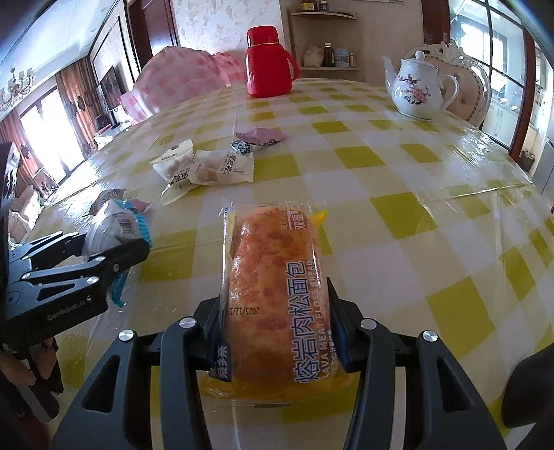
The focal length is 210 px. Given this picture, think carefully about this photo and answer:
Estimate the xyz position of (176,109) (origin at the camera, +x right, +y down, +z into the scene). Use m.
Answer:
(-0.390, -0.462, 0.651)

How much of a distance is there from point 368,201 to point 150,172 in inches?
12.66

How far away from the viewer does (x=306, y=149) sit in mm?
278

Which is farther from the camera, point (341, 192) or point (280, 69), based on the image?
point (280, 69)

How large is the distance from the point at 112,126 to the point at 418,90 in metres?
4.662

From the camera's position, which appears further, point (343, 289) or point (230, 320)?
point (343, 289)

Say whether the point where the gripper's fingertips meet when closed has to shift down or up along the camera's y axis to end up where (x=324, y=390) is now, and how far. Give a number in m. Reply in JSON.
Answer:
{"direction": "down", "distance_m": 0.030}

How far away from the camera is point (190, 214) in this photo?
0.691 feet

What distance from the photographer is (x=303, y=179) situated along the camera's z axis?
230 millimetres

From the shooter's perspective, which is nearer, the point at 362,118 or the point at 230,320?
the point at 230,320

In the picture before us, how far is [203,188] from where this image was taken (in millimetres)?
242

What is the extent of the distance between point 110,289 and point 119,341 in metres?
0.083

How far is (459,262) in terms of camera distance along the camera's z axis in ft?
0.439

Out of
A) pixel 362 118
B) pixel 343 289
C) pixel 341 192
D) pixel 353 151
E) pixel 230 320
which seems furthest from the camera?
pixel 362 118

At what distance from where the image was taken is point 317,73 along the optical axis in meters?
0.984

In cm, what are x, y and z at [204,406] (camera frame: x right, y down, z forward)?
(-4.5, 10.7, 9.1)

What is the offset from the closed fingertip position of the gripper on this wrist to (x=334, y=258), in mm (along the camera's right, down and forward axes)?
(42, -15, 28)

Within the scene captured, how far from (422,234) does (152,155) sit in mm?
453

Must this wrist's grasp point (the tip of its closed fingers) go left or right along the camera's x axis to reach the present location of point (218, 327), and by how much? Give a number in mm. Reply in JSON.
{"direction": "left", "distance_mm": 26}

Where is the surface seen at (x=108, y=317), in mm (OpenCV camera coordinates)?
(-152, 78, 134)

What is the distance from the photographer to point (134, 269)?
0.551 ft

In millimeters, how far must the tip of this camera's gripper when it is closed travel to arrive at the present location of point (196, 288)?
68

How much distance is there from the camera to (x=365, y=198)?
0.652 ft

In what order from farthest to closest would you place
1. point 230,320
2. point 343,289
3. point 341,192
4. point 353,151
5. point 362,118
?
point 362,118 > point 353,151 > point 341,192 > point 343,289 > point 230,320

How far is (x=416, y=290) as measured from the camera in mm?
128

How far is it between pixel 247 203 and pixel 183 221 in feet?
0.227

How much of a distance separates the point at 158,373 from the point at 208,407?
0.041 metres
